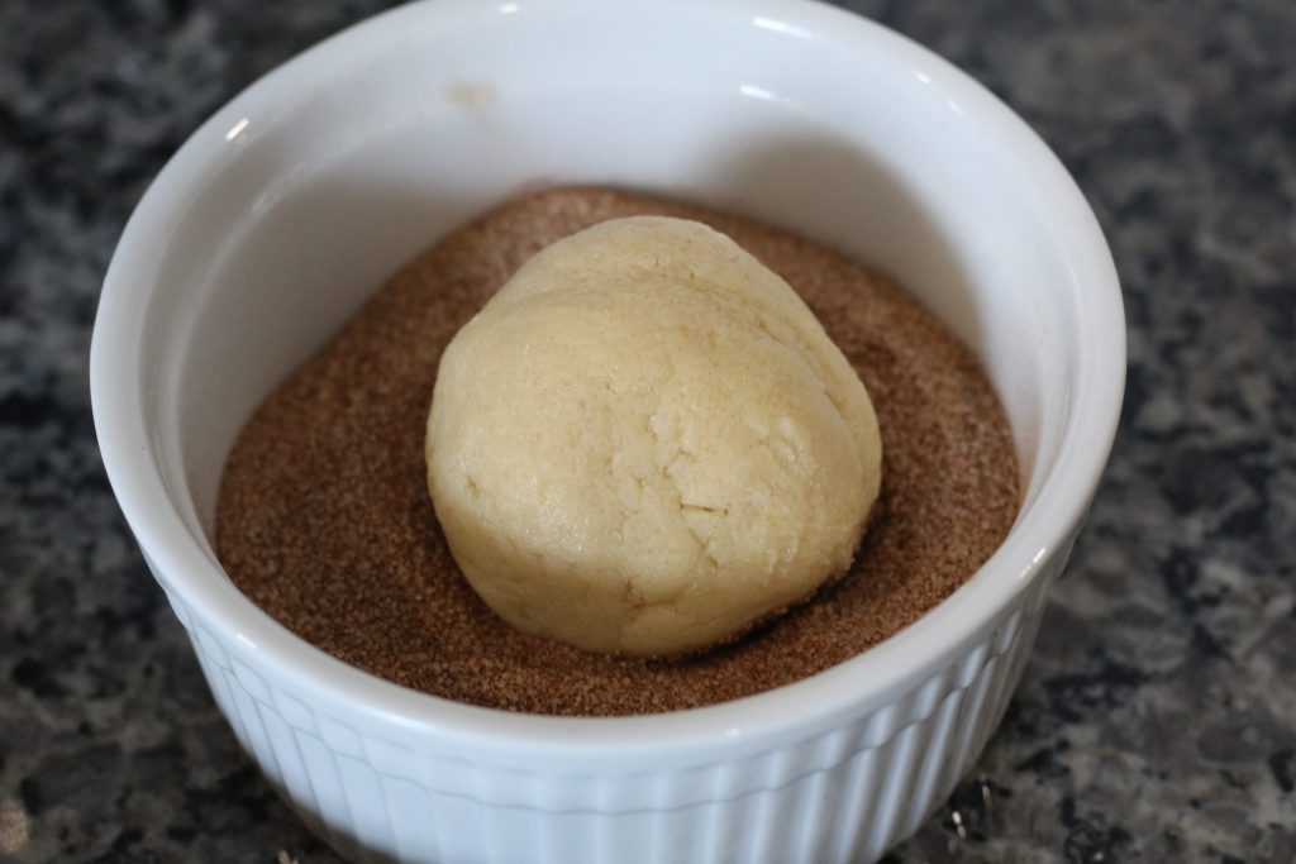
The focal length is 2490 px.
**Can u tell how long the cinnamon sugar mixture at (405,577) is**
0.071 m

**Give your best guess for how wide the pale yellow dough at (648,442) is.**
0.037 m

